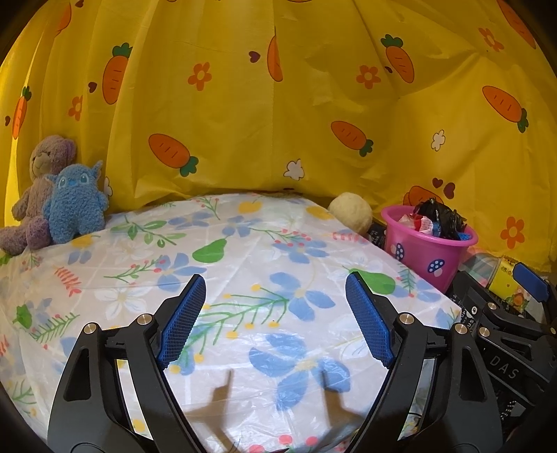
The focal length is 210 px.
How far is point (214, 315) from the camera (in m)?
0.236
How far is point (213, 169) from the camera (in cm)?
55.9
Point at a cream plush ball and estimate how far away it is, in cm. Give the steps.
Location: (348, 208)
Edge pixels: (336, 197), (370, 226)
Size in the image = sqrt((370 - 336)**2 + (226 - 197)**2) = 45 px
Actual size ~ 13.3 cm
Distance = focal length * actual size / size in the image = 210 * 13.3 / 45 = 62.1 cm
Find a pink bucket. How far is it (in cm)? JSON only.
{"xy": [434, 258], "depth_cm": 30.1}
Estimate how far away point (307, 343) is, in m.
0.209
